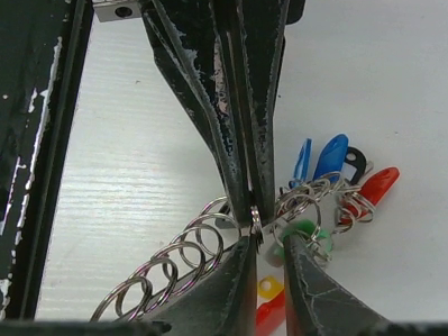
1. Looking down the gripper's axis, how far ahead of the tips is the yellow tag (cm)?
2.6
